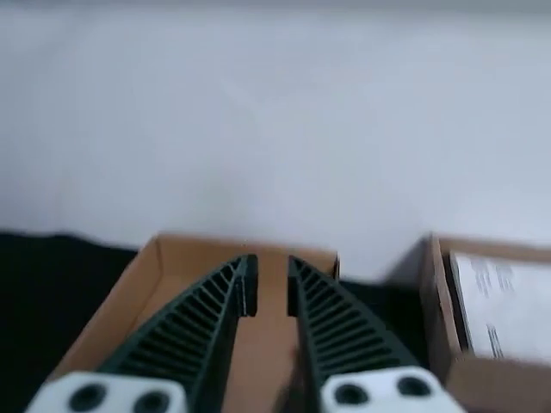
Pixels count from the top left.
please estimate depth for point (137, 359)
No need to be exact. Reply in plain English.
Point (137, 359) appears at a camera distance of 9cm.
please estimate depth for point (536, 223)
No need to be exact. Reply in plain English.
Point (536, 223) appears at a camera distance of 31cm.
please estimate depth for point (548, 82)
No need to be exact. Reply in plain English.
Point (548, 82) appears at a camera distance of 26cm.
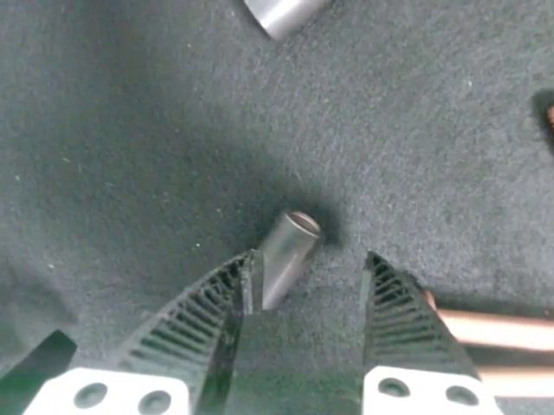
please estimate depth for point (397, 126)
No need to be exact. Reply in plain English.
Point (397, 126) appears at a camera distance of 14cm.
please estimate depth for point (247, 303)
No need to be exact. Reply in plain English.
Point (247, 303) appears at a camera distance of 12cm.
please estimate depth for point (370, 284)
No need to be exact. Reply in plain English.
Point (370, 284) appears at a camera distance of 11cm.
